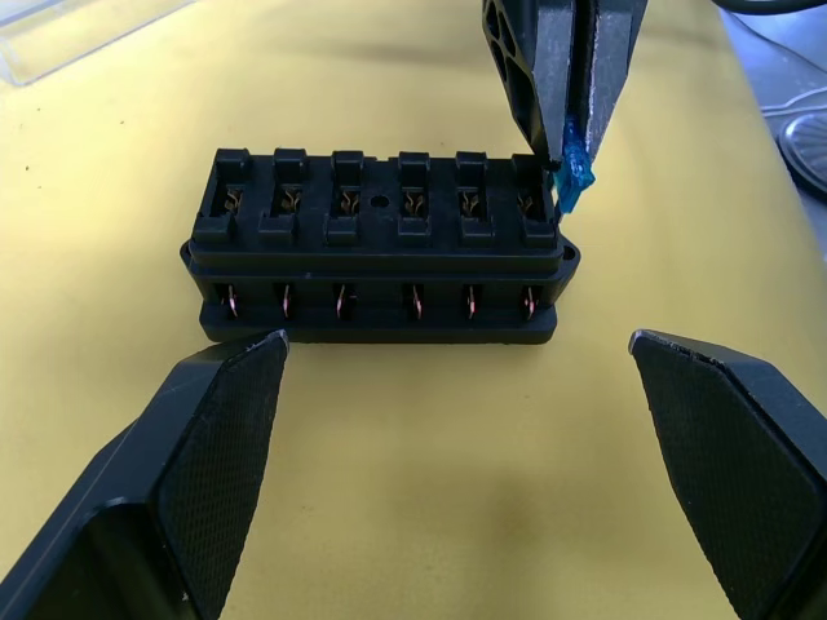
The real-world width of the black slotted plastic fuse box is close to 0.049 m.
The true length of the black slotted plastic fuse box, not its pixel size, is 0.102 m.
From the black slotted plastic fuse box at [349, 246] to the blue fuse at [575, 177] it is 0.054 m.
